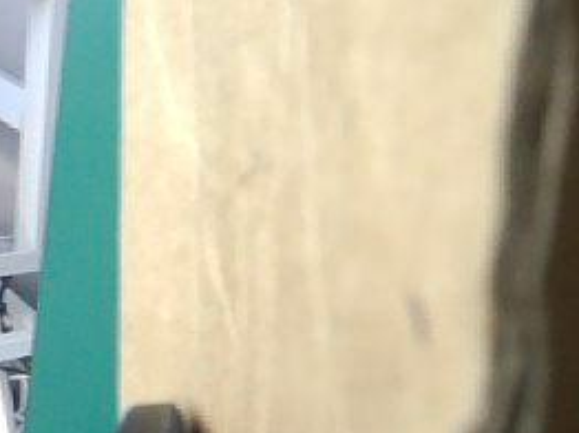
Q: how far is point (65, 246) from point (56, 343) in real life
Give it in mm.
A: 53
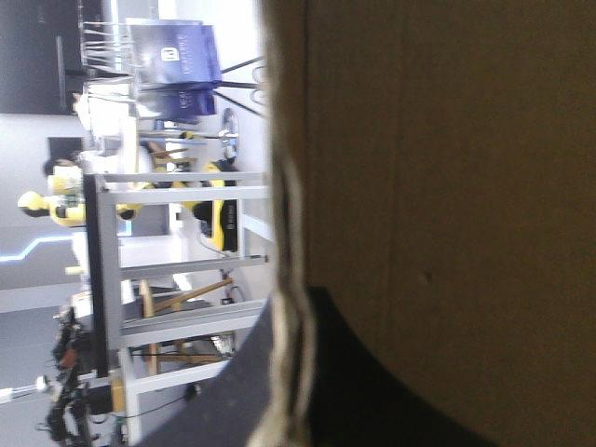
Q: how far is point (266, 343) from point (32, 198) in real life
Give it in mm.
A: 5207
